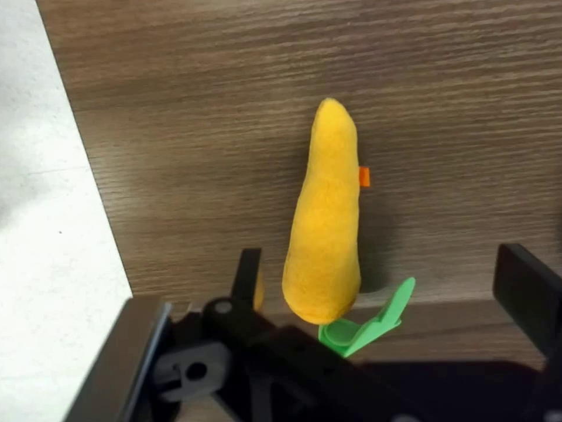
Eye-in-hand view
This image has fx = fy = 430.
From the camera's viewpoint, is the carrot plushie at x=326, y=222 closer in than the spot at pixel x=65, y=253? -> Yes
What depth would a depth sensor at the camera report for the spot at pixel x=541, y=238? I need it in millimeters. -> About 225 mm
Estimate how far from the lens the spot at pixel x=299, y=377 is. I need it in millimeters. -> About 83 mm
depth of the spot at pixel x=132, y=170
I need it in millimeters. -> About 250 mm
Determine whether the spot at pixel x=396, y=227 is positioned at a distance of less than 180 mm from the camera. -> No
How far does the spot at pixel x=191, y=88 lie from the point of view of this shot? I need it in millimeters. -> About 226 mm
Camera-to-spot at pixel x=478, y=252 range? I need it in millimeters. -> About 234 mm
